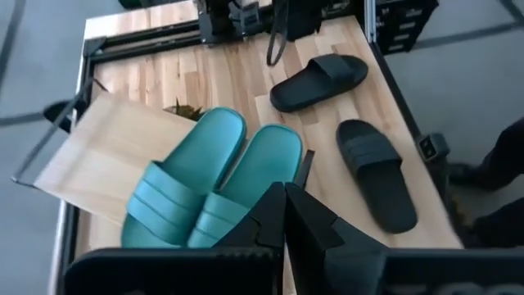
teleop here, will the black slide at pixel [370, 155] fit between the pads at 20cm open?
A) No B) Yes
B) Yes
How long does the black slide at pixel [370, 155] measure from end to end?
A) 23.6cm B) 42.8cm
A) 23.6cm
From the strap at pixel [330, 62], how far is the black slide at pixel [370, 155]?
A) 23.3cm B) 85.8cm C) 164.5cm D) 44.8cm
A) 23.3cm
